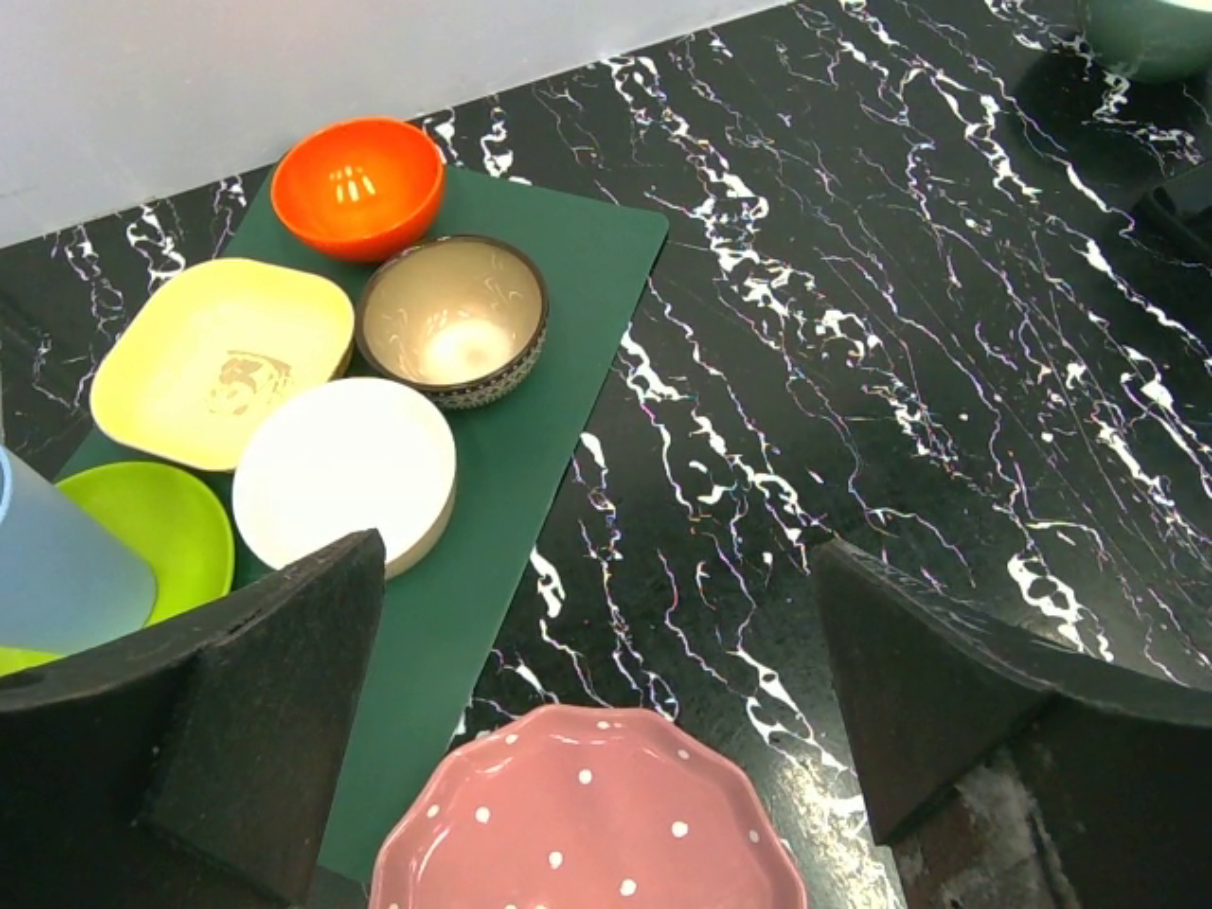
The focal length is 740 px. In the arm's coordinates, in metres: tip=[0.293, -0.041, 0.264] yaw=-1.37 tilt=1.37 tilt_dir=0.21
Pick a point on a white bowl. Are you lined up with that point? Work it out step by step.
White bowl: at (355, 455)
Going straight down, the gripper lands at: (628, 735)
Offset right in the image ≈ -0.150 m
Offset up in the image ≈ 0.144 m
Image right, in the arm's axes = (cos(yaw), sin(yaw)) = (cos(-1.37), sin(-1.37)) = (0.199, -0.980)
Image up, in the arm's axes = (-sin(yaw), cos(yaw)) = (0.980, 0.199)
Move = offset right · image right + offset up · image up = -0.150 · (0.199, -0.980) + 0.144 · (0.980, 0.199) = (0.111, 0.176) m
Target = tip + move = (0.293, -0.041) + (0.111, 0.176) = (0.404, 0.135) m
Length of the move = √(0.111² + 0.176²) = 0.208 m
Lined up (within 0.02 m)? 0.208 ≥ 0.02, so no
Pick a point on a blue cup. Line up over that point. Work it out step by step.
Blue cup: at (78, 591)
Going straight down, the gripper lands at: (628, 735)
Offset right in the image ≈ -0.264 m
Offset up in the image ≈ 0.058 m
Image right, in the arm's axes = (cos(yaw), sin(yaw)) = (cos(-1.37), sin(-1.37)) = (0.199, -0.980)
Image up, in the arm's axes = (-sin(yaw), cos(yaw)) = (0.980, 0.199)
Move = offset right · image right + offset up · image up = -0.264 · (0.199, -0.980) + 0.058 · (0.980, 0.199) = (0.004, 0.270) m
Target = tip + move = (0.293, -0.041) + (0.004, 0.270) = (0.297, 0.229) m
Length of the move = √(0.004² + 0.270²) = 0.270 m
Lined up already (within 0.02 m)? 0.270 ≥ 0.02, so no
